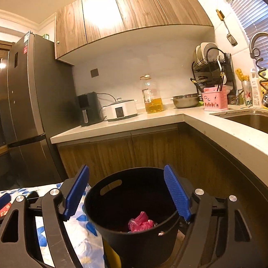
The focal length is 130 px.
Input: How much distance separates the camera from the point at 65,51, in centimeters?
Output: 87.8 centimeters from the camera.
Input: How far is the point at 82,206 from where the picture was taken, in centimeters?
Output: Close to 32.9 centimeters.
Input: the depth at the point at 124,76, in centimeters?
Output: Approximately 122.9 centimeters.
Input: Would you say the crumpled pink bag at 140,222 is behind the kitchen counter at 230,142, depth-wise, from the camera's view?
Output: Yep
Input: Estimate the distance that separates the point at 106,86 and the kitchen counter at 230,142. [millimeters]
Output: Roughly 1268 millimeters in a straight line.
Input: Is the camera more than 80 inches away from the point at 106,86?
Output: Nope
